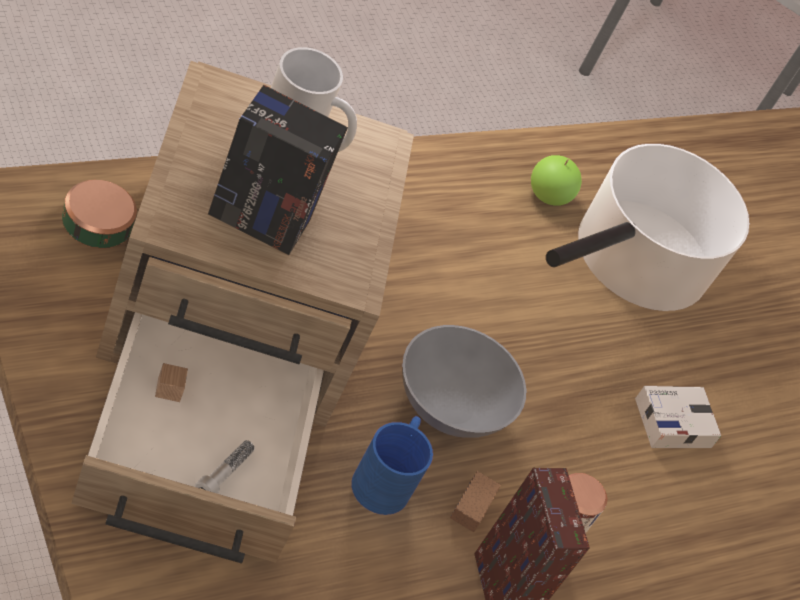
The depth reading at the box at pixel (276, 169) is 1.6 m.
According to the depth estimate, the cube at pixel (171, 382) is 1.8 m from the camera.
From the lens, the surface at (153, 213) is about 1.7 m away.
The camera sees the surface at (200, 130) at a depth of 1.8 m.
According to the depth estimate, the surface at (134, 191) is 2.0 m from the camera.
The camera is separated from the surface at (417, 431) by 1.8 m.
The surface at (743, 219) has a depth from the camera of 2.1 m.
